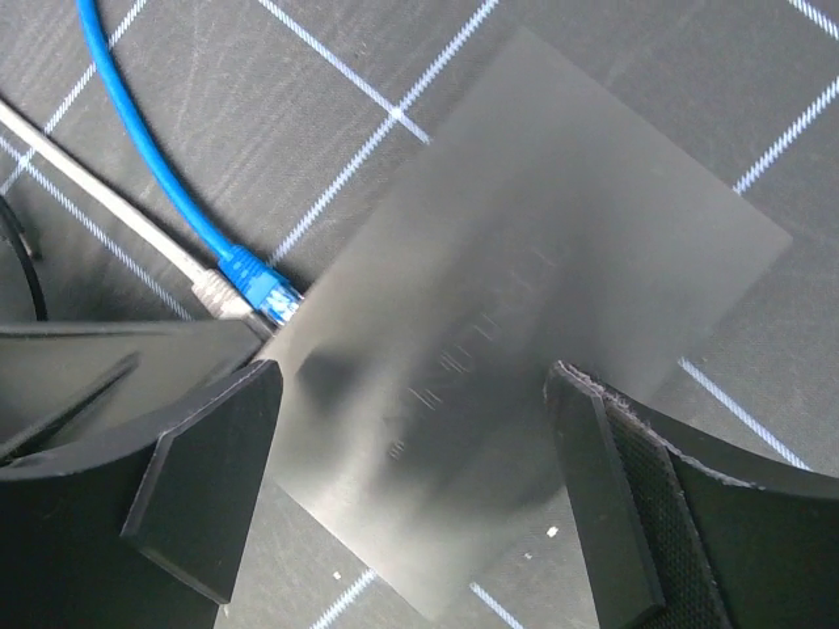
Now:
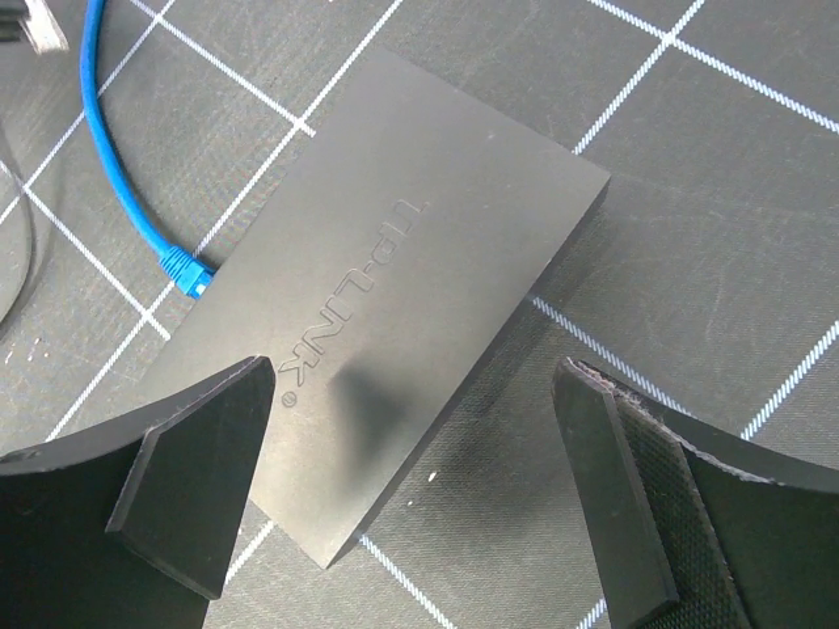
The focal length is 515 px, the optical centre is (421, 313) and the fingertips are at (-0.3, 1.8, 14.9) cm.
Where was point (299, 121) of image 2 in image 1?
[396, 110]
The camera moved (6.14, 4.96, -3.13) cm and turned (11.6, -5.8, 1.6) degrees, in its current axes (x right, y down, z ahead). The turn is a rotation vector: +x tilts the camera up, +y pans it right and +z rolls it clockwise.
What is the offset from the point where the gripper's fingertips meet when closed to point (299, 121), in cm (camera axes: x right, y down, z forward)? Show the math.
Same point in image 1: (396, 110)
Lens distortion: small
Without the rotation = (396, 110) rotated by (-11.6, 5.8, -1.6) degrees = (444, 223)
Shift in x = 444 - 299 = 145 px
Pixels from centre = 444 - 421 = 23 px
Depth = (focal length · move right - pixels from centre · move ahead) / shift = (515 · 6.14 - 23 · (-3.13)) / 145 = (3162.1 - (-71.99)) / 145 = 3234.09 / 145 = 22.3 cm
Right of the camera = (x - centre x) · depth / focal length = (299 - 421) · 22.3 / 515 = -5.3 cm
Down from the camera = (y - centre y) · depth / focal length = (121 - 313) · 22.3 / 515 = -8.3 cm
From the fingertips = (right, down, depth) - fingertips = (-5.3, -8.3, 22.3) - (-0.3, 1.8, 14.9) = (-5.0, -10.1, 7.4) cm
Between the fingers? no
